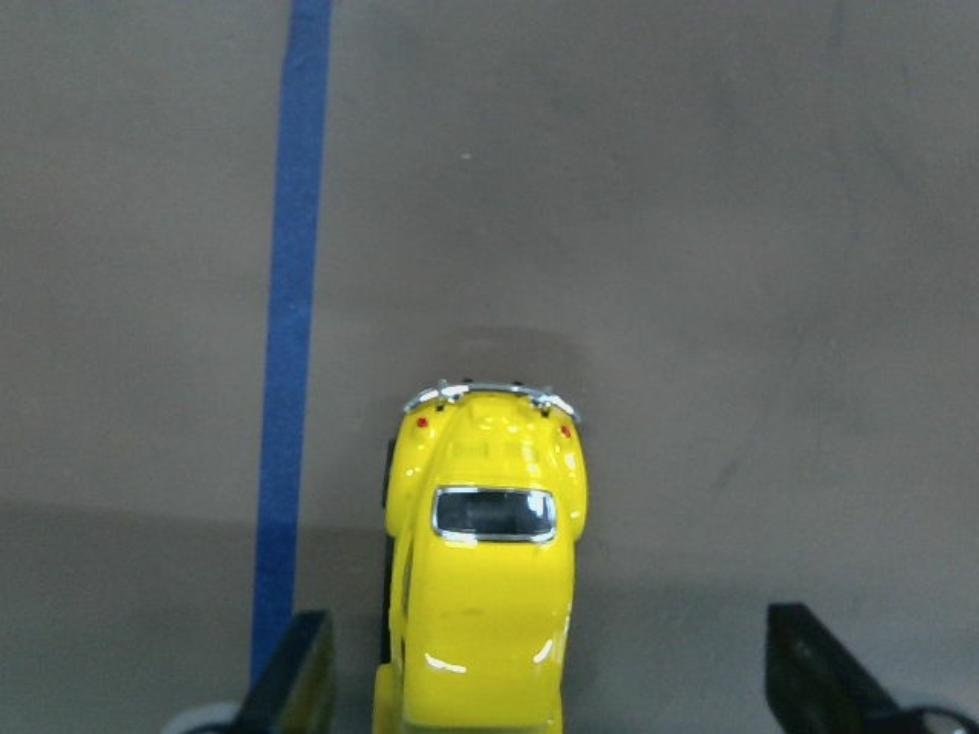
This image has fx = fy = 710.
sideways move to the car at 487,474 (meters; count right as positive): -0.013
